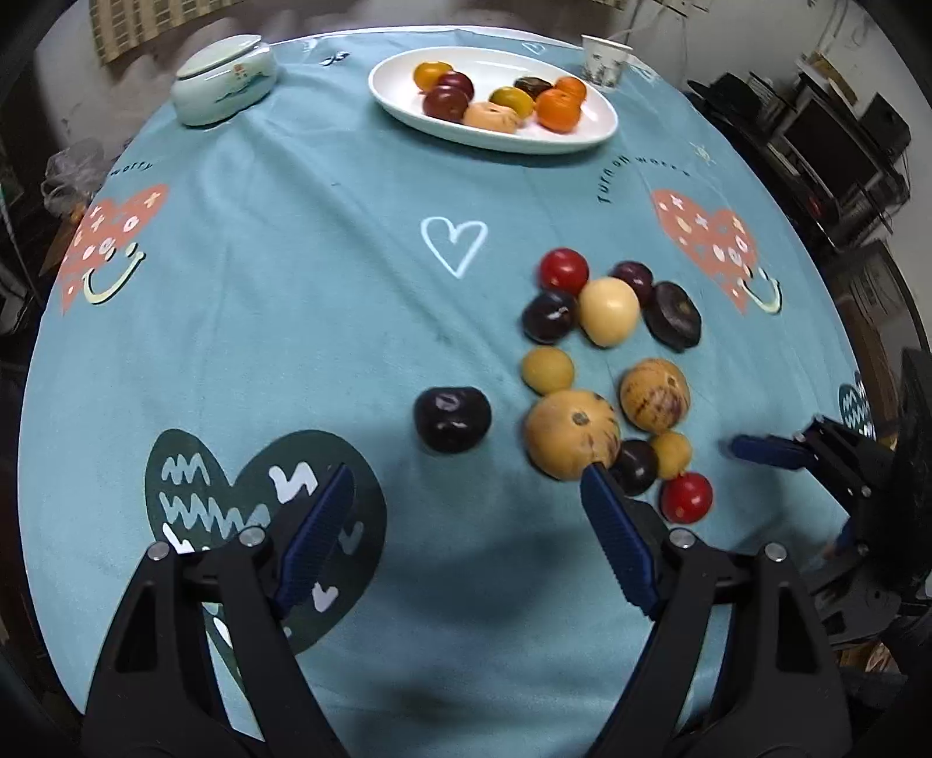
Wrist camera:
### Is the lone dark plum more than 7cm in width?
No

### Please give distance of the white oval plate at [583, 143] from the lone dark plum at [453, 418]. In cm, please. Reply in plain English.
About 24.6cm apart.

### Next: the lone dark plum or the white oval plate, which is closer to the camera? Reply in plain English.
The lone dark plum is the nearer one.

